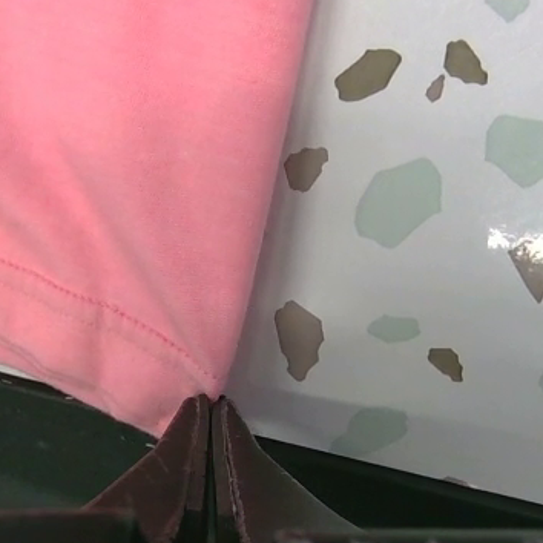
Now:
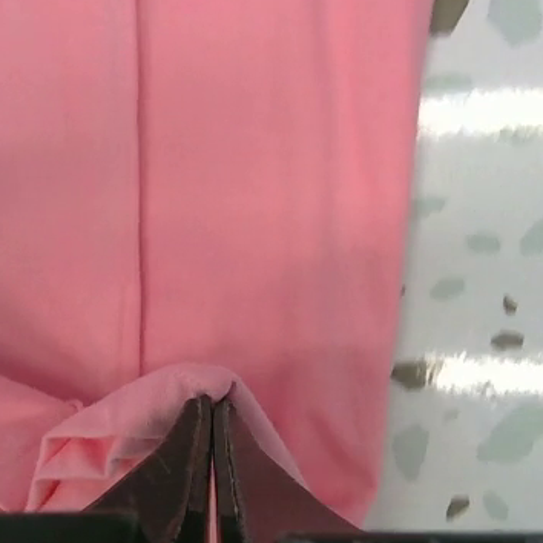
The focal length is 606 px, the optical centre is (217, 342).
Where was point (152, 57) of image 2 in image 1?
out of view
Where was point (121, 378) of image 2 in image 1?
out of view
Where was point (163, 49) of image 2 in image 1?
out of view
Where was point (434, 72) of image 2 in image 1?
out of view
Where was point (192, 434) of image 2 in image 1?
on the gripper
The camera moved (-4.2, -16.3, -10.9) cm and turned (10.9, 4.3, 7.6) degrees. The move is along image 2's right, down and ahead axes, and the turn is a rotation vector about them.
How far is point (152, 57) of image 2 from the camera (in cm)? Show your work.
Match in image 1: out of view, so can't triangulate
Depth ≈ 20.9 cm
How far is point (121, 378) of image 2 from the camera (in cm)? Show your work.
Match in image 1: out of view, so can't triangulate
Depth ≈ 22.9 cm
